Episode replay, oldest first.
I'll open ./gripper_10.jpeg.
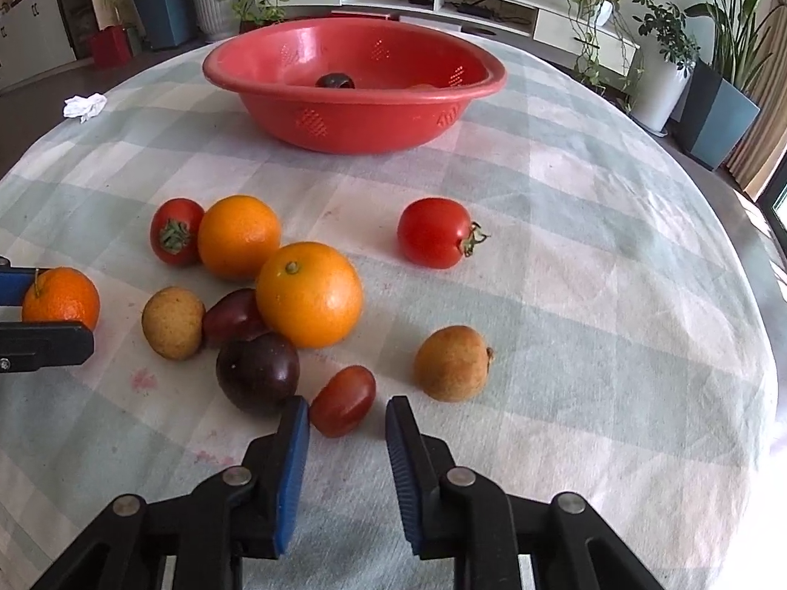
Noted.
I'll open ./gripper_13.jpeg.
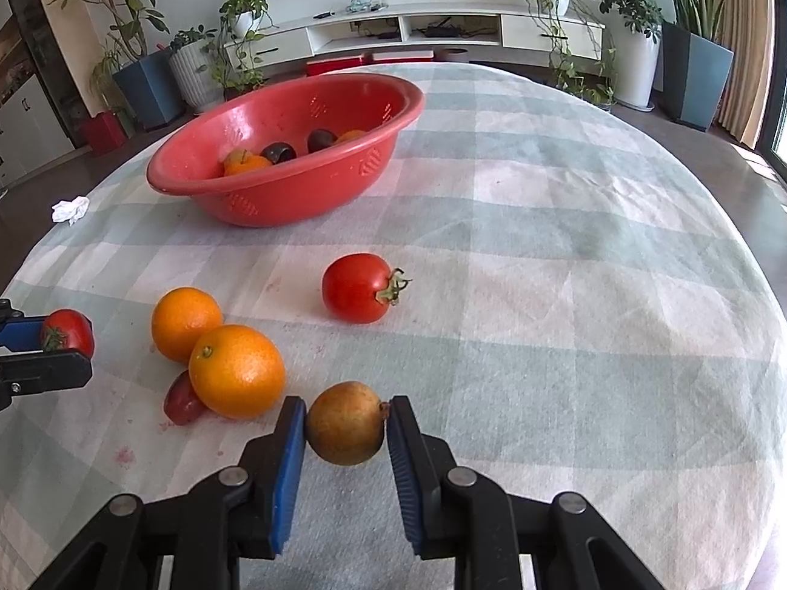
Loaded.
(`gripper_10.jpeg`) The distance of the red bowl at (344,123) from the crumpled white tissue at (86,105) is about 30.4 cm.
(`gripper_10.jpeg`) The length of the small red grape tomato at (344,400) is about 2.7 cm.
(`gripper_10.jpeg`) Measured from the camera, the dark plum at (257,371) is 11.6 cm away.
